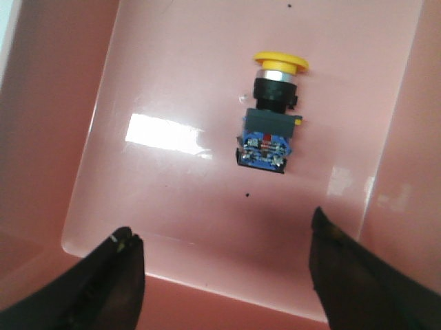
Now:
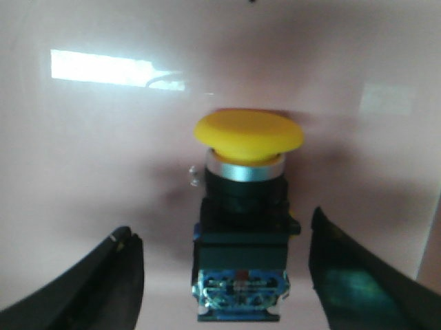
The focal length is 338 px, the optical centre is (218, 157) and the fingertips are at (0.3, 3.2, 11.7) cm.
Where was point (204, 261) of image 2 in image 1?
[248, 125]
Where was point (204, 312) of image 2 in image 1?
[242, 159]
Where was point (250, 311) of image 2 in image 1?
[268, 163]
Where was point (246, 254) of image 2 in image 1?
[271, 124]
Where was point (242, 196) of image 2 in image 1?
[275, 89]
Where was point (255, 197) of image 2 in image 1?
[281, 90]
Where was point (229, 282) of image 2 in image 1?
[259, 141]
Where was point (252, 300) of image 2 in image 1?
[270, 156]
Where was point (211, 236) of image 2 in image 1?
[254, 111]
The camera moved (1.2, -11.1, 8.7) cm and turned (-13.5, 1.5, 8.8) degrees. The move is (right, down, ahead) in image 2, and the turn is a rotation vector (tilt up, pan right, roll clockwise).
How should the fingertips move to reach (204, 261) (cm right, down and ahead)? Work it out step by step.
In image 1: (248, 125)
Lens distortion: small
Without the rotation = (248, 125) rotated by (13.5, -1.5, -8.8) degrees = (229, 38)
Disparity in y = 38 - 261 = -223 px
Pixels from centre = 38 - 157 = -119 px
Depth = (focal length * move down - pixels from centre * move ahead) / disparity = (338 * (-11.1) - (-119) * 8.7) / (-223) = (-3751.8 - (-1035.3)) / (-223) = -2716.5 / (-223) = 12.2 cm
Right of the camera = (x - centre x) * depth / focal length = (204 - 218) * 12.2 / 338 = -0.5 cm
Down from the camera = (y - centre y) * depth / focal length = (261 - 157) * 12.2 / 338 = 3.8 cm
Offset = (right, down, depth) - fingertips = (-0.5, 3.8, 12.2) - (0.3, 3.2, 11.7) = (-0.8, 0.6, 0.5) cm
Would the fingertips close on that exact spot? yes
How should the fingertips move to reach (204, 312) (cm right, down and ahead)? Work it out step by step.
In image 1: (242, 159)
Lens distortion: small
Without the rotation = (242, 159) rotated by (13.5, -1.5, -8.8) degrees = (227, 75)
Disparity in y = 75 - 312 = -237 px
Pixels from centre = 75 - 157 = -82 px
Depth = (focal length * move down - pixels from centre * move ahead) / disparity = (338 * (-11.1) - (-82) * 8.7) / (-237) = (-3751.8 - (-713.4)) / (-237) = -3038.4 / (-237) = 12.8 cm
Right of the camera = (x - centre x) * depth / focal length = (204 - 218) * 12.8 / 338 = -0.5 cm
Down from the camera = (y - centre y) * depth / focal length = (312 - 157) * 12.8 / 338 = 5.9 cm
Offset = (right, down, depth) - fingertips = (-0.5, 5.9, 12.8) - (0.3, 3.2, 11.7) = (-0.8, 2.7, 1.1) cm
Would the fingertips close on that exact spot? no
